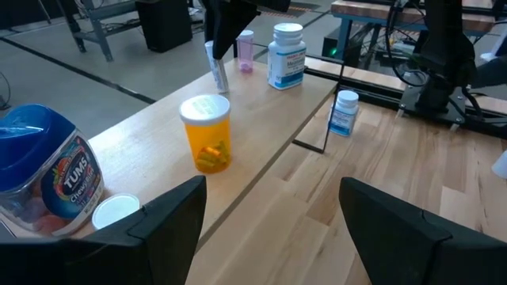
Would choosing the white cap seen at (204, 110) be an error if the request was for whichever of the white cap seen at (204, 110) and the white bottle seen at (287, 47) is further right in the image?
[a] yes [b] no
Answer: [a]
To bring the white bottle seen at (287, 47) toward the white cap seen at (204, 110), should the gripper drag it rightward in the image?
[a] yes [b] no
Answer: [b]
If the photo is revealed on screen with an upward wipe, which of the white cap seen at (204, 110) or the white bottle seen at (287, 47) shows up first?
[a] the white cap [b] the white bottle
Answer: [a]
